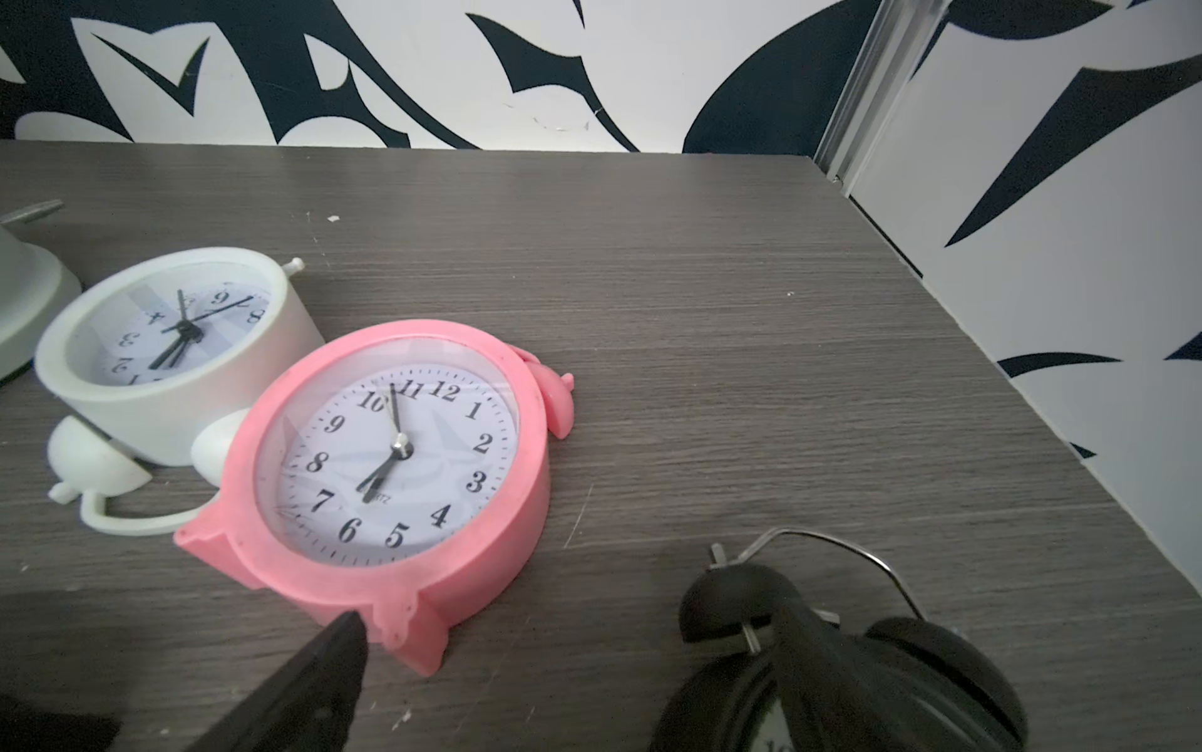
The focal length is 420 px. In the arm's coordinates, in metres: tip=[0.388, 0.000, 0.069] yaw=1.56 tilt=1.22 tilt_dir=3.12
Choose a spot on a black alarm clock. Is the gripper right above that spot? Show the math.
Black alarm clock: at (895, 687)
Spot straight below the gripper: (580, 676)
Gap right in the picture ≈ 0.050 m
Gap up in the picture ≈ -0.015 m
Picture right, in the arm's axes = (cos(yaw), sin(yaw)) = (cos(1.56), sin(1.56)) = (0.011, 1.000)
Picture up, in the arm's axes = (-sin(yaw), cos(yaw)) = (-1.000, 0.011)
Move = gap right * picture right + gap up * picture up = 0.050 * (0.011, 1.000) + (-0.015) * (-1.000, 0.011) = (0.016, 0.050) m
New position = tip + move = (0.388, 0.000) + (0.016, 0.050) = (0.404, 0.050) m
Distance to move = sqrt(0.016^2 + 0.050^2) = 0.052 m
Lined up (within 0.02 m)? 0.052 >= 0.02, so no
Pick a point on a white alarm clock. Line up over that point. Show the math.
White alarm clock: at (164, 351)
Spot straight below the gripper: (580, 676)
Gap right in the picture ≈ -0.176 m
Gap up in the picture ≈ 0.100 m
Picture right, in the arm's axes = (cos(yaw), sin(yaw)) = (cos(1.56), sin(1.56)) = (0.011, 1.000)
Picture up, in the arm's axes = (-sin(yaw), cos(yaw)) = (-1.000, 0.011)
Move = gap right * picture right + gap up * picture up = -0.176 * (0.011, 1.000) + 0.100 * (-1.000, 0.011) = (-0.102, -0.175) m
New position = tip + move = (0.388, 0.000) + (-0.102, -0.175) = (0.286, -0.175) m
Distance to move = sqrt((-0.102)^2 + (-0.175)^2) = 0.203 m
Already lined up (within 0.02 m)? 0.203 >= 0.02, so no
